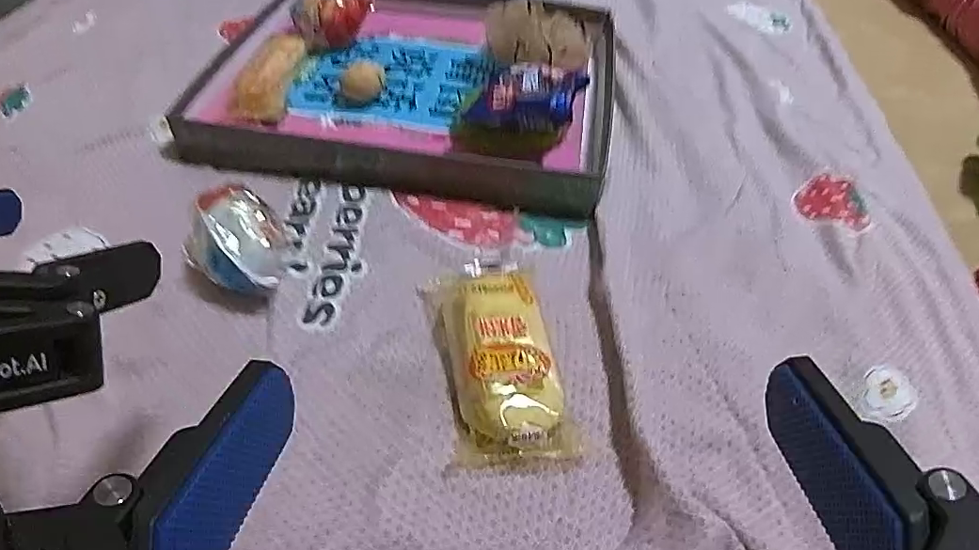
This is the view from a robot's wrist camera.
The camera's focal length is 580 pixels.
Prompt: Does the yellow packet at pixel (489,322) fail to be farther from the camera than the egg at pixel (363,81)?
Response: Yes.

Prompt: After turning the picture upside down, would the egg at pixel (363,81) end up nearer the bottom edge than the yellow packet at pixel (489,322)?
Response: Yes.

